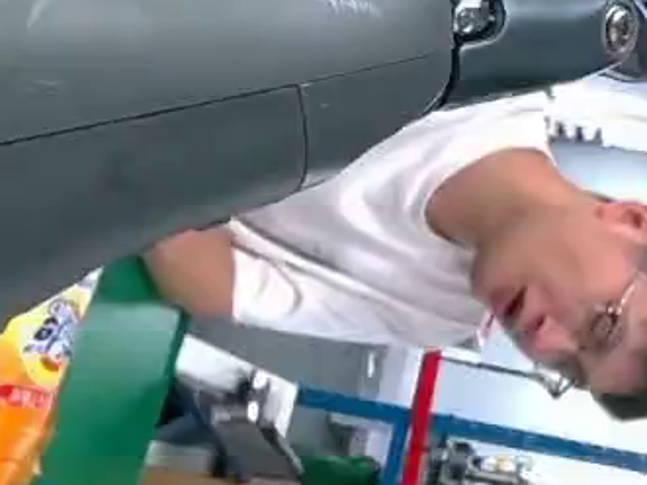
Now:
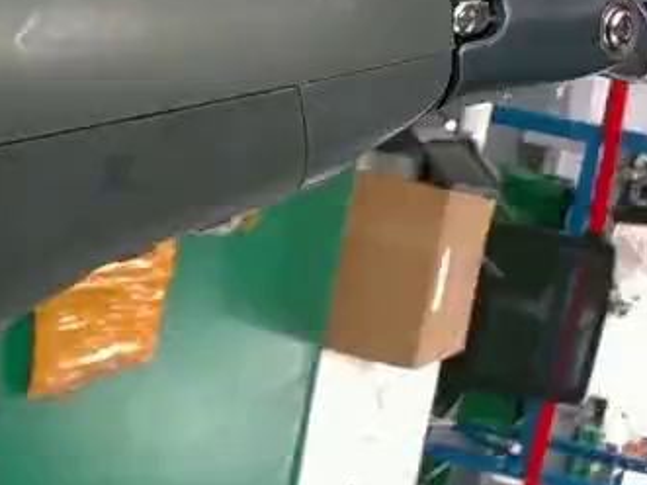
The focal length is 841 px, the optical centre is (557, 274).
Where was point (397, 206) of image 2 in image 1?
out of view
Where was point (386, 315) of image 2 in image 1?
out of view
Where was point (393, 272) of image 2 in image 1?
out of view
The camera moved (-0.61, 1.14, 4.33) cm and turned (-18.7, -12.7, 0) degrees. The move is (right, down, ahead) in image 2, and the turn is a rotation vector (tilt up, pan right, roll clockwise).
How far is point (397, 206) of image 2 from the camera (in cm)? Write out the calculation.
Same point in image 1: out of view, so can't triangulate
Depth ~ 95.5 cm
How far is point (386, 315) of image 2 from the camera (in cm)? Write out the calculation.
Same point in image 1: out of view, so can't triangulate
Depth ~ 96.4 cm
